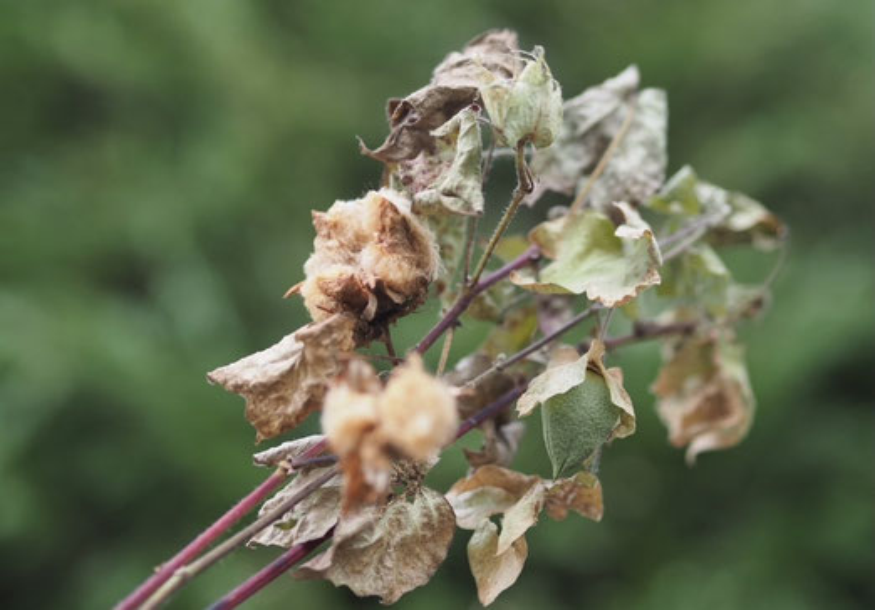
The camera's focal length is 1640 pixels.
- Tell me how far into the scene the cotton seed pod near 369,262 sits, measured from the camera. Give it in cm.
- It's about 41.2 centimeters away.
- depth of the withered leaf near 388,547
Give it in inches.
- I'd estimate 16.5 inches.
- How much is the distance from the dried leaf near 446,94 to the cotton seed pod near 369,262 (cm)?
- 6.0 centimeters
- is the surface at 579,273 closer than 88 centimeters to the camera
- Yes
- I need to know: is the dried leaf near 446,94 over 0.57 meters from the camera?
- No
